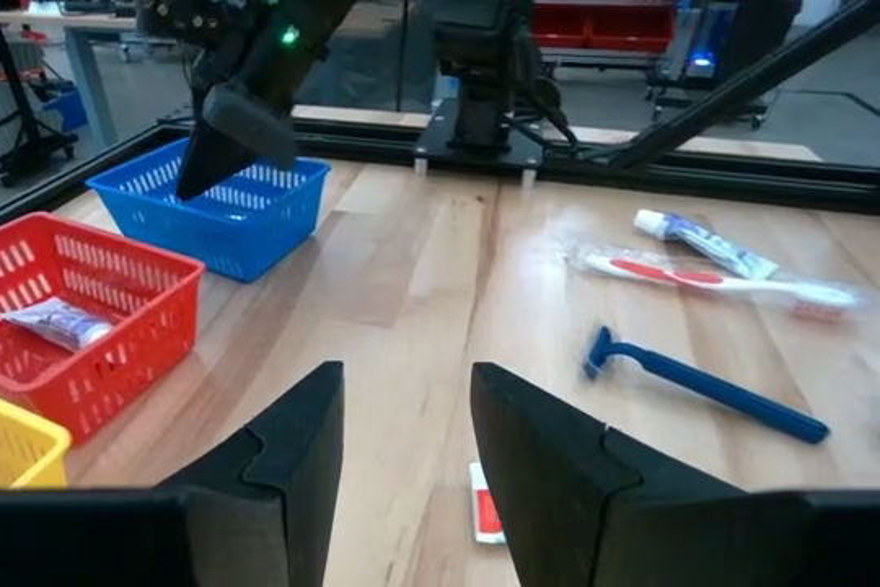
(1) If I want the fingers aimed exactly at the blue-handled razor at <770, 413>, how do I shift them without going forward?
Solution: Right 196 mm and down 90 mm.
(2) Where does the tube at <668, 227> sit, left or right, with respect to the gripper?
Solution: Right.
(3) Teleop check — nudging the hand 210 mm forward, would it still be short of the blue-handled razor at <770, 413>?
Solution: No.
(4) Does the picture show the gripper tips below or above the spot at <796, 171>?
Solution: Below.
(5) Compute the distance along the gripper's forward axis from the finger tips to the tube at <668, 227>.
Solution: 318 mm.
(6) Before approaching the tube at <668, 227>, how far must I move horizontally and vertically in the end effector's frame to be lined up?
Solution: Right 233 mm and down 34 mm.
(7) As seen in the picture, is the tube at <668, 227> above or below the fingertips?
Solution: Above.
